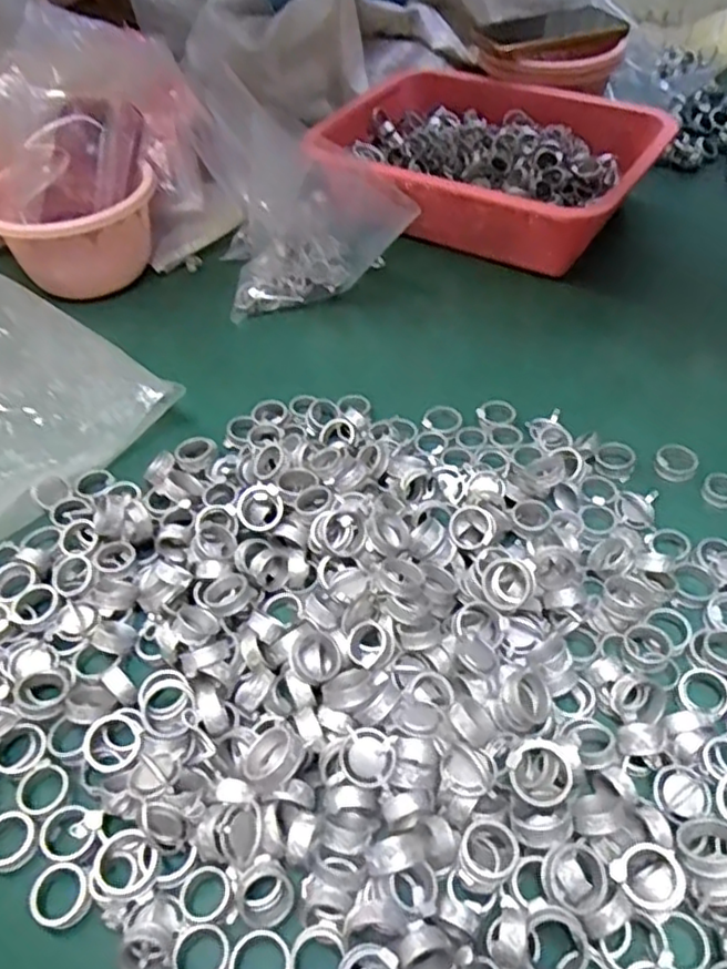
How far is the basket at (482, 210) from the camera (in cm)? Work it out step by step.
Edge pixels: (310, 130), (625, 199)
Physical size: about 31.8 cm
Size in pixels = sqrt((625 - 310)^2 + (199 - 130)^2) = 322 px
Focal length: about 740 px
Depth = focal length * physical size / size in pixels = 740 * 31.8 / 322 = 73.1 cm
